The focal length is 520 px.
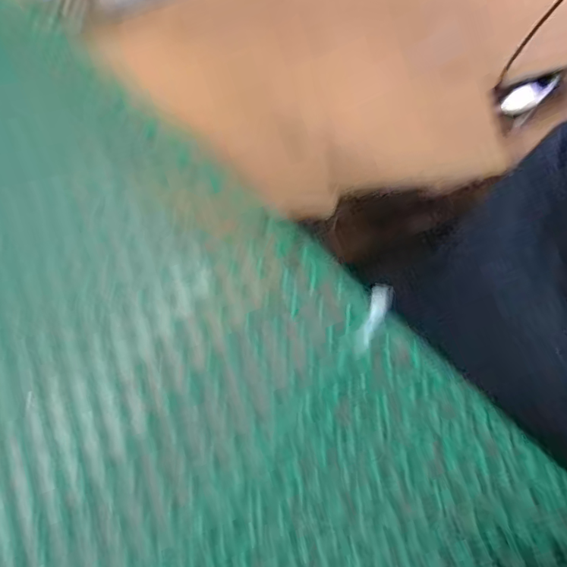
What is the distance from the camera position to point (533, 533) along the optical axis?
0.205m

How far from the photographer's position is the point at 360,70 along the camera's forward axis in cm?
74.0

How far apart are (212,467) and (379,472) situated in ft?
0.219

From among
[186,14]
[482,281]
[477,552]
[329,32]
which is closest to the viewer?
[477,552]

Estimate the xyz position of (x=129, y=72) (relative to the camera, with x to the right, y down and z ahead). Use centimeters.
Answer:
(-19.0, -26.0, 63.3)

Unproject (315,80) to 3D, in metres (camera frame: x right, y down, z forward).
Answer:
(0.045, -0.288, 0.728)

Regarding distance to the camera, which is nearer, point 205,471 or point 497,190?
point 205,471

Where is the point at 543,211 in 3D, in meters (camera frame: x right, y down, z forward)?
(0.200, -0.056, 0.396)

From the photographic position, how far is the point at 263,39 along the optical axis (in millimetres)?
684

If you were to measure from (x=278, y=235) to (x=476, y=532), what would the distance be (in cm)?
14.3

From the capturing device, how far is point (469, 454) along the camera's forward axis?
211 mm

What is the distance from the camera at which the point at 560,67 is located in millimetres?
615

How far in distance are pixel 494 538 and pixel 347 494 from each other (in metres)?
0.059

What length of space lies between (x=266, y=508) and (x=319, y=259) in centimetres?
10.2

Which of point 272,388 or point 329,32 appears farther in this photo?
point 329,32

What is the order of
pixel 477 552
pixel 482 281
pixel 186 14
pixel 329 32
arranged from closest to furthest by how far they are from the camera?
pixel 477 552
pixel 482 281
pixel 186 14
pixel 329 32

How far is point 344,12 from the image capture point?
0.692 meters

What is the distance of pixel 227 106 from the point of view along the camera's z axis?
2.339 feet

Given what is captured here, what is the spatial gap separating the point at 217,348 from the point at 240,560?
0.268 feet

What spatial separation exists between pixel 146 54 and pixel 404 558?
0.616 m

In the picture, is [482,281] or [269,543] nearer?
[269,543]

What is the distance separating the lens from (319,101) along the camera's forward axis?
742mm

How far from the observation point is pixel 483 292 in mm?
403
